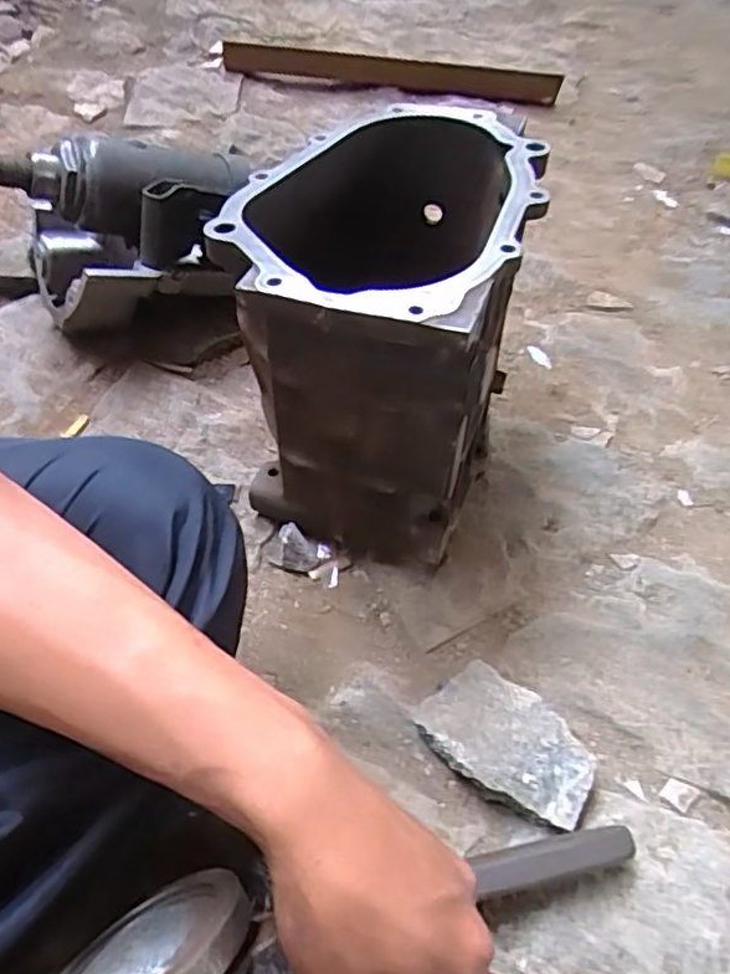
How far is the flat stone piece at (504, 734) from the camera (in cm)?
46.3
